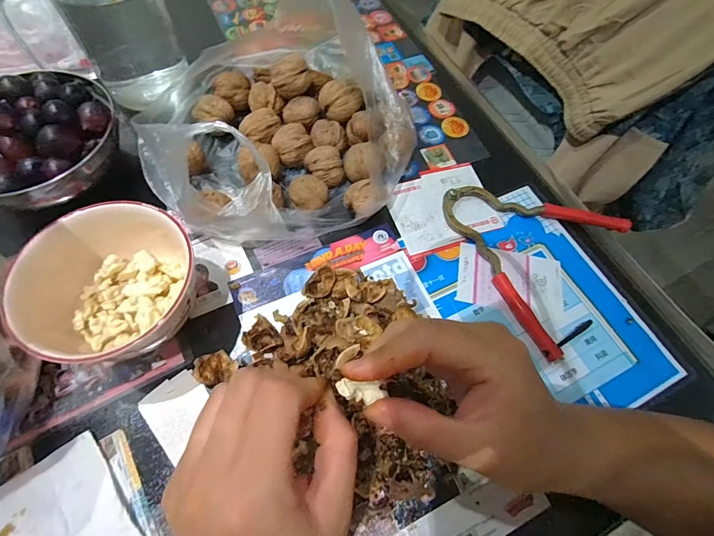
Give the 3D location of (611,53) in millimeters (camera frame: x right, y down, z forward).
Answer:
(350, -296, 504)

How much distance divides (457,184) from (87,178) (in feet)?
1.123

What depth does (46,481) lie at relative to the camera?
0.795ft

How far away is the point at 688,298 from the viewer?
119.8 cm

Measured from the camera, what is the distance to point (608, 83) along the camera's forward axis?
0.511 meters

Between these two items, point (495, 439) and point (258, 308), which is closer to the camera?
point (495, 439)

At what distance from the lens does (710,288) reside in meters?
1.119

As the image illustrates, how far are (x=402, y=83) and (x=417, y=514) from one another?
43.0 centimetres

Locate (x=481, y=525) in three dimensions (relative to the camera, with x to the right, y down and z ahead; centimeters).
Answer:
(8.3, 17.2, 25.1)

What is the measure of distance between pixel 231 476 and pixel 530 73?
2.295 feet

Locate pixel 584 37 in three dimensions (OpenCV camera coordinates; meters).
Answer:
(0.325, -0.330, 0.524)

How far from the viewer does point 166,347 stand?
0.291 meters

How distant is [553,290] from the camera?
0.332 m

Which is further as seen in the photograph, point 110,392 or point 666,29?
point 666,29

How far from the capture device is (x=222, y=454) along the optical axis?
0.136 metres

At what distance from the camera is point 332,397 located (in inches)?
6.58

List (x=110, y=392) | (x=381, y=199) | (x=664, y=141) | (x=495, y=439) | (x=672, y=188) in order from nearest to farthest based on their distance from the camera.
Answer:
(x=495, y=439)
(x=110, y=392)
(x=381, y=199)
(x=664, y=141)
(x=672, y=188)

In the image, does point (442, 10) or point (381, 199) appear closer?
point (381, 199)

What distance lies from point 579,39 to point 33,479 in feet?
2.498

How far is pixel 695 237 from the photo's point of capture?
1.131 meters

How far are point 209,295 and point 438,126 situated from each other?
29.8 cm

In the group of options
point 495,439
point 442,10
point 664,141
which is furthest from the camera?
point 442,10

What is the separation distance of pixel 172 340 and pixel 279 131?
0.694 feet
